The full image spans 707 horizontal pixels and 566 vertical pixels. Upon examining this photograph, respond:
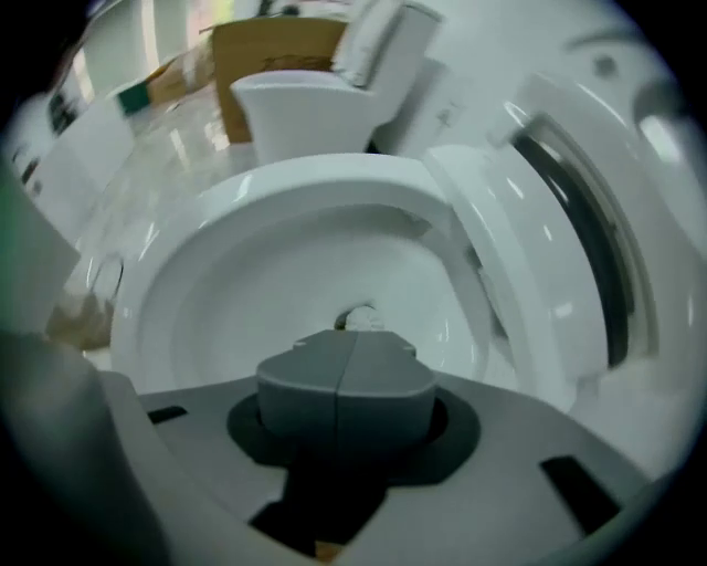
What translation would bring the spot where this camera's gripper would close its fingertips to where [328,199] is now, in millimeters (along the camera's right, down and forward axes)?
(-19, -139, 59)

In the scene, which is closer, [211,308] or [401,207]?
[211,308]

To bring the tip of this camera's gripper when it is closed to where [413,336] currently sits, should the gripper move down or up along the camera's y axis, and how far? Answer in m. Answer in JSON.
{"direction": "down", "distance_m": 0.047}

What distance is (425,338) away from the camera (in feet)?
0.861

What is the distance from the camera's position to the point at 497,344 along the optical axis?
0.530ft

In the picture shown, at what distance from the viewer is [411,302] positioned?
0.959 feet

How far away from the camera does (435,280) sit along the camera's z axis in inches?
10.64

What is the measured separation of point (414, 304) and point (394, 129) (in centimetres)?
75.6

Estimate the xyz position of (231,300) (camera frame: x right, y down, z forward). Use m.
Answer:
(-0.149, 0.024, 0.178)

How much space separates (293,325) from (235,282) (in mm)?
122

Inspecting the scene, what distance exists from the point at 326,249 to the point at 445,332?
23.1 cm

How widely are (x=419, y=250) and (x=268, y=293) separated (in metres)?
0.248

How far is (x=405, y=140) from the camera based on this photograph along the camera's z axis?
53.4 centimetres

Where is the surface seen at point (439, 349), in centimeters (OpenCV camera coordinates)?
(13.9, 11.2, 24.0)

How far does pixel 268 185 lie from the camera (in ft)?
0.423

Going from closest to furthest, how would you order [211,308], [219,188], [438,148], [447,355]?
[219,188], [211,308], [438,148], [447,355]

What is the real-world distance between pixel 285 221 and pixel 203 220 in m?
0.088

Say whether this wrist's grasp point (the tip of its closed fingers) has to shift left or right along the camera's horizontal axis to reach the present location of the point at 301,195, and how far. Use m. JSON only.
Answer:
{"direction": "left", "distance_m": 0.043}

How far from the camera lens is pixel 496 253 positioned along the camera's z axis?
13.9cm

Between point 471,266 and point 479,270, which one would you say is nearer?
point 479,270

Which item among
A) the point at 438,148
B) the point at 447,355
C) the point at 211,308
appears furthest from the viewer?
the point at 447,355

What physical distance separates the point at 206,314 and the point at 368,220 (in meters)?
0.236

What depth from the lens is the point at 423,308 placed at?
0.278 metres

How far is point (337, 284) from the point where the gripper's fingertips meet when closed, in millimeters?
189

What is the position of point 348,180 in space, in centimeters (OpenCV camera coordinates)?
(-0.5, -10.3, 15.6)

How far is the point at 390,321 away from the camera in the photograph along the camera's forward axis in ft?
1.062
